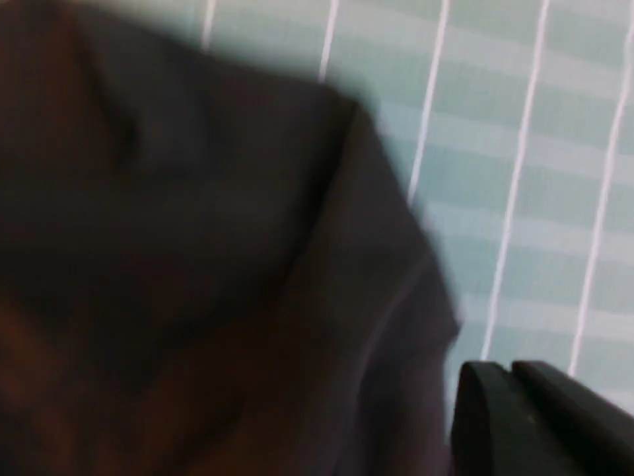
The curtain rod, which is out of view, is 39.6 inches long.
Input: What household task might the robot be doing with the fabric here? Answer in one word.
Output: Folding
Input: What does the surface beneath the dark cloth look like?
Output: It is a pale blue-green surface with bands of lighter and darker colour crossed by thin white lines.
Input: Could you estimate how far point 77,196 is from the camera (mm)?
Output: 207
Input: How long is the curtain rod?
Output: 39.6 inches
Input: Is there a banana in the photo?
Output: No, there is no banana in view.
